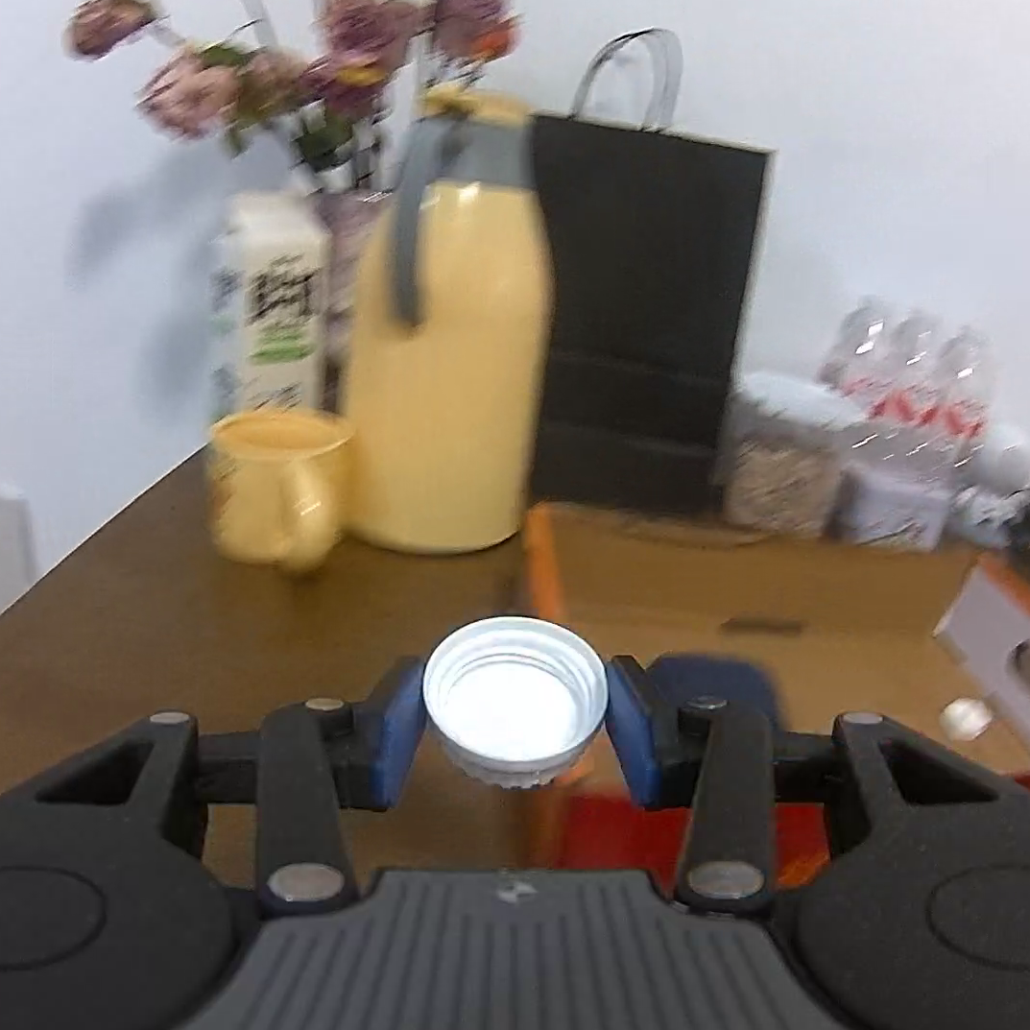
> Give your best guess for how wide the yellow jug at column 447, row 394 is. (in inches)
Approx. 5.3 in.
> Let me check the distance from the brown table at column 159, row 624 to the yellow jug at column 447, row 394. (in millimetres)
Approx. 227 mm.
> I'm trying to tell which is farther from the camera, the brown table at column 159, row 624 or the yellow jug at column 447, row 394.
The yellow jug.
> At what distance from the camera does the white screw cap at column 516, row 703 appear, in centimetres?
Approx. 13.5 cm.
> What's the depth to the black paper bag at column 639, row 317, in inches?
Approx. 22.5 in.
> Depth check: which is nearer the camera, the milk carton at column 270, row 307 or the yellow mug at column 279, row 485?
The yellow mug.
